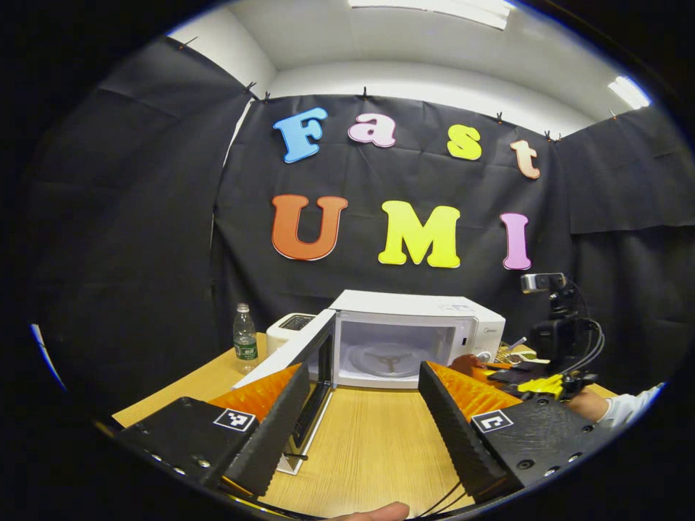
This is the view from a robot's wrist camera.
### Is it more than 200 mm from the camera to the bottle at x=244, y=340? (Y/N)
Y

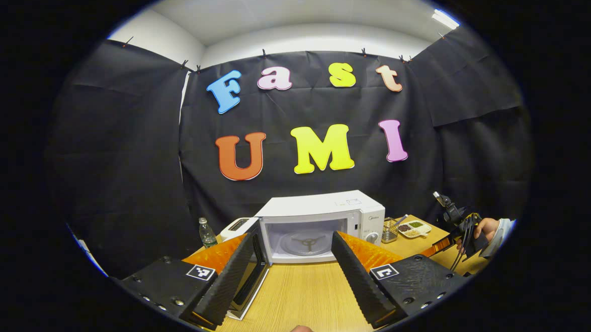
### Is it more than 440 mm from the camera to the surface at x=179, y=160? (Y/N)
Y

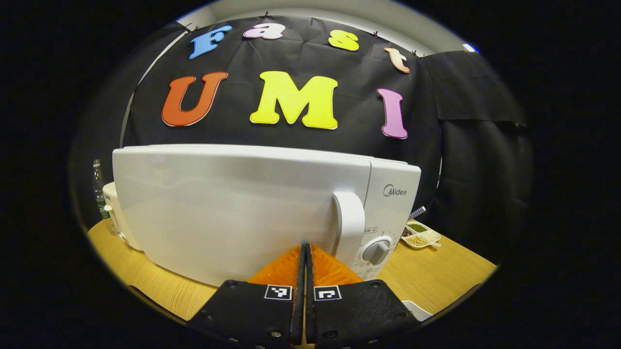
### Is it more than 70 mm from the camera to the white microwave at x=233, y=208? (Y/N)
Y

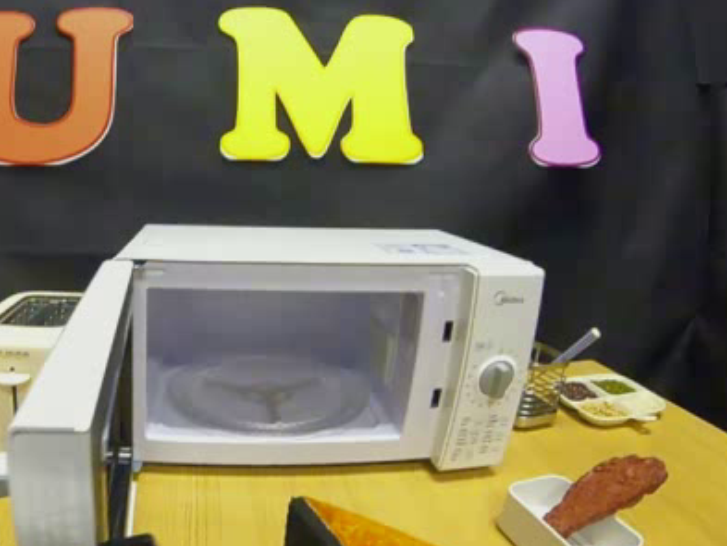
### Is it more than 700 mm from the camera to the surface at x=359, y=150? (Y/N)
Y

